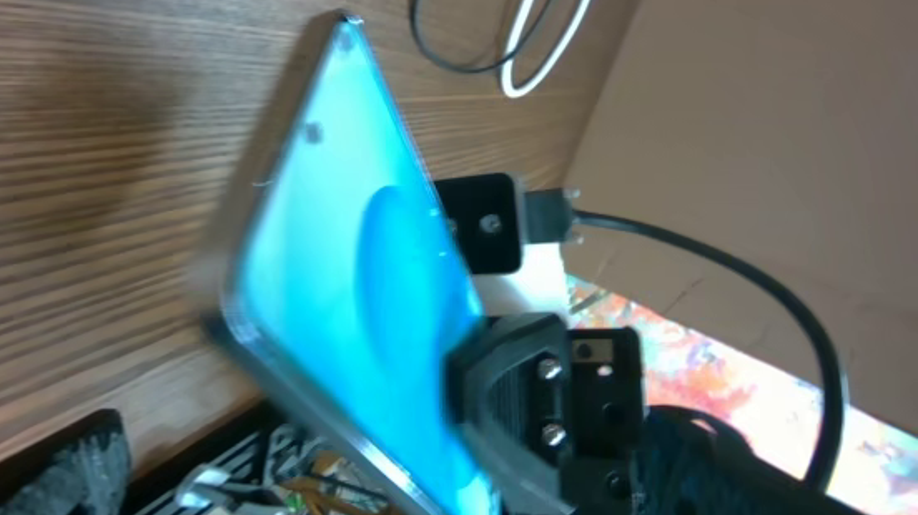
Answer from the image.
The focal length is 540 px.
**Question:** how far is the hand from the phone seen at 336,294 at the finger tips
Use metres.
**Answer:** 0.028 m

